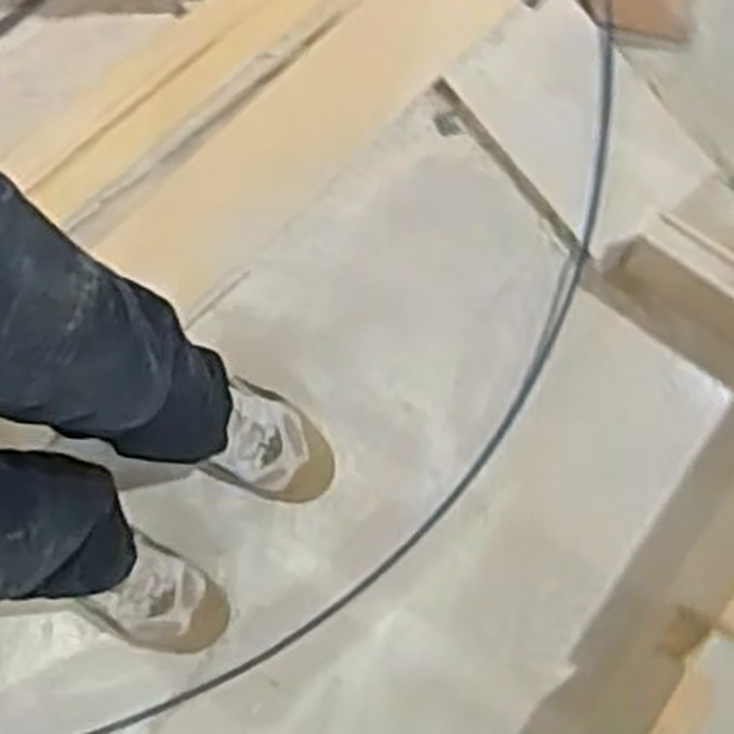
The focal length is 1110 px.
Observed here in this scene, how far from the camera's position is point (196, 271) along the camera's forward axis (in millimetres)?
1359

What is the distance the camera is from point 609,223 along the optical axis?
128.8cm

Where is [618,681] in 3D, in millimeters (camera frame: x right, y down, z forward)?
(286, 355, 1264)

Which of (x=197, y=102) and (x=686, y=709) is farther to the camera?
(x=197, y=102)

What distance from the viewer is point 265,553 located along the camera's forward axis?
132.1cm

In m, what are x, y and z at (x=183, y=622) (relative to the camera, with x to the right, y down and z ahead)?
(-0.198, 0.277, 1.260)

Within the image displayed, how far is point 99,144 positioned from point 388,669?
0.711 meters

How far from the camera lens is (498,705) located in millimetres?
1284

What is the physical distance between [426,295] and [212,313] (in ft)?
0.842

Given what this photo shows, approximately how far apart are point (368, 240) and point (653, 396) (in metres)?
0.393

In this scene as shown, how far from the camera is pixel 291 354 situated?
1329 millimetres

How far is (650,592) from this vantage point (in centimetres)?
128.0

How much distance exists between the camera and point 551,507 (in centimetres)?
133.1

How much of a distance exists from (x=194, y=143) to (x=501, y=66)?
0.386 meters

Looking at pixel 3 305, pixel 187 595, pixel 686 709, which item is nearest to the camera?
pixel 3 305

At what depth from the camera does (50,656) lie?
1.321 meters

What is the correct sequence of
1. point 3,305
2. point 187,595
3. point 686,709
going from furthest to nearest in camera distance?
point 187,595, point 686,709, point 3,305

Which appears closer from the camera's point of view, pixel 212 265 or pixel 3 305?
pixel 3 305

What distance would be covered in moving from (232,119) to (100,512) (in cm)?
49.8

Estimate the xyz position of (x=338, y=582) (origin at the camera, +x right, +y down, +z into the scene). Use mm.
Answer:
(-31, 247, 1305)

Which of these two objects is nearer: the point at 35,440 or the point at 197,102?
the point at 35,440

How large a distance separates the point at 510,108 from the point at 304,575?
1.981 feet

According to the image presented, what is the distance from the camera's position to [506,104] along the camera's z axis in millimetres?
1329
